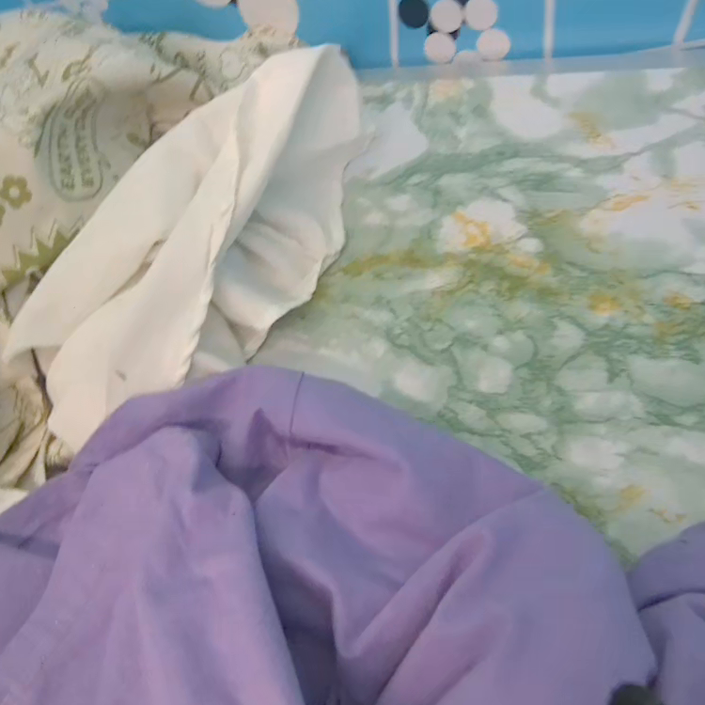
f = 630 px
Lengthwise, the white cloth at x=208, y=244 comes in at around 26.1 centimetres.
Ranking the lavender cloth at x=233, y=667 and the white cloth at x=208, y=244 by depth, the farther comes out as the white cloth.
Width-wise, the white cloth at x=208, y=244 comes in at 12.2 centimetres.
